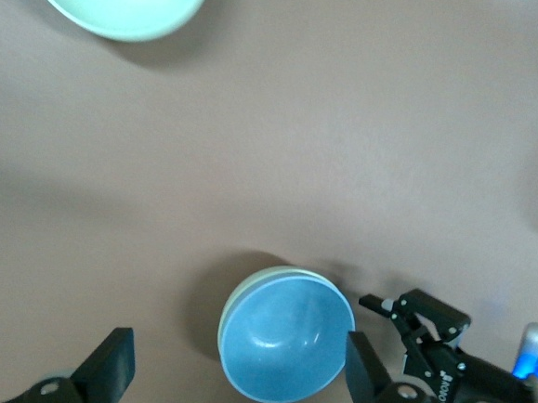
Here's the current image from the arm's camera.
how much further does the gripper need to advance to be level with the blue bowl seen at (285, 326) 21.7 centimeters
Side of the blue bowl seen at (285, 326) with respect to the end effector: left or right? right
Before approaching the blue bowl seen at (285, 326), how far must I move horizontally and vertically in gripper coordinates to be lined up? 3.4 centimeters right, 7.8 centimeters down
